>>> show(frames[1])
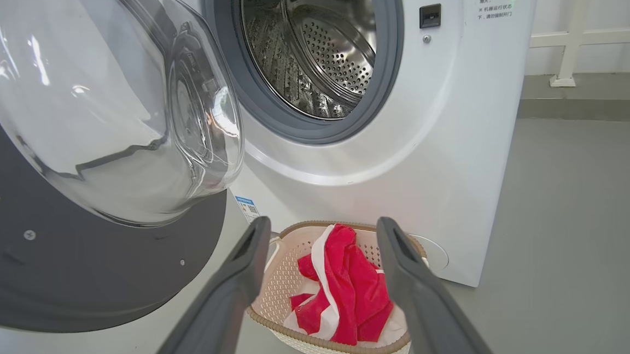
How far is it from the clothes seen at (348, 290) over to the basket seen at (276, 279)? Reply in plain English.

Close to 7.3 inches.

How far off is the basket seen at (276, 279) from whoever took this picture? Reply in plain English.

Approximately 21.2 inches.

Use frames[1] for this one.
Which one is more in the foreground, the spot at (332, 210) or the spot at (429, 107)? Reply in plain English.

It looks like the spot at (429, 107) is nearer.

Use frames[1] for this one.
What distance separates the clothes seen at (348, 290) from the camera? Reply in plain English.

16.2 inches or so.

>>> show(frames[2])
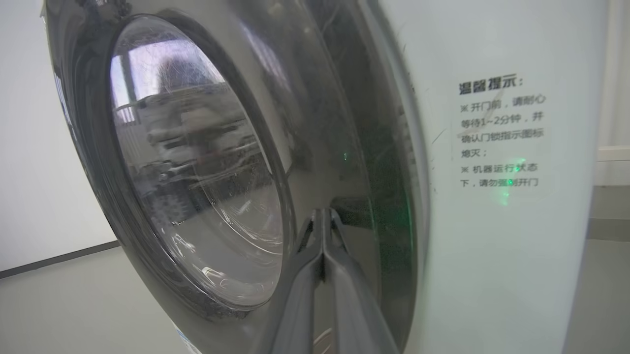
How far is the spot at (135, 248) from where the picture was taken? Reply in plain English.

Roughly 12.8 inches.

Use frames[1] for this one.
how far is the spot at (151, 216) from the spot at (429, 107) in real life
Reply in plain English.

Around 14.4 inches.

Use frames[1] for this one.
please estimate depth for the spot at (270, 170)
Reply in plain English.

Somewhere near 23.3 inches.

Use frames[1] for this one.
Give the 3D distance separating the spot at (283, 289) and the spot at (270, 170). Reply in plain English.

Somewhere around 10.1 inches.

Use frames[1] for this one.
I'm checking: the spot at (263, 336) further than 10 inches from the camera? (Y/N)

Y

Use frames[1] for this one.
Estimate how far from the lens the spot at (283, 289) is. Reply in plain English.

The spot at (283, 289) sits about 21.5 inches away.

